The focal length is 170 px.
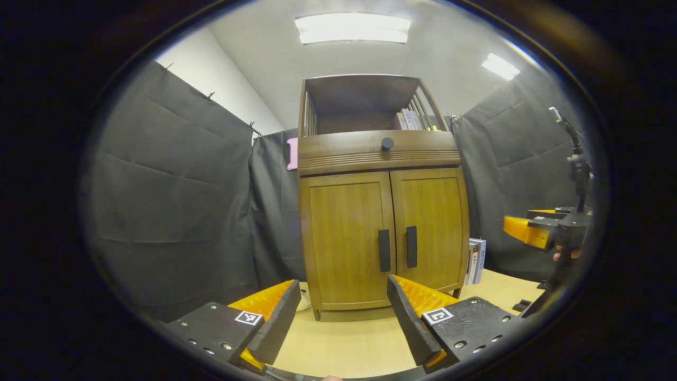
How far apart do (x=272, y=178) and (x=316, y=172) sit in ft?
2.775

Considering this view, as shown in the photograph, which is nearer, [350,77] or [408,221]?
[408,221]

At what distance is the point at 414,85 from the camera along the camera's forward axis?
2.137 feet

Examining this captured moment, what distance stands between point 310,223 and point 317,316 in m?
0.409

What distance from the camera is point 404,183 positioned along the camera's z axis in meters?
0.491

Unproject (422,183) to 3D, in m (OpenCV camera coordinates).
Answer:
(0.268, -0.034, 0.479)

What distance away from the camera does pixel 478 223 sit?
0.644 m

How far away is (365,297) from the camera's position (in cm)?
45.3

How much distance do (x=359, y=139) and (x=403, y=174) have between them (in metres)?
0.194

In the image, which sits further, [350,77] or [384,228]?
[350,77]

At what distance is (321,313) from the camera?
51.0 cm

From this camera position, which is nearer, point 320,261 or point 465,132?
point 320,261

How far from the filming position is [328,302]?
18.35 inches

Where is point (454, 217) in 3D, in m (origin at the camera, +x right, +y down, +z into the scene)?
(0.371, 0.086, 0.435)

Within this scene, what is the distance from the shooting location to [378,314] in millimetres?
463

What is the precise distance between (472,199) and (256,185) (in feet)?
4.863

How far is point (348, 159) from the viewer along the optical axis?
533 mm
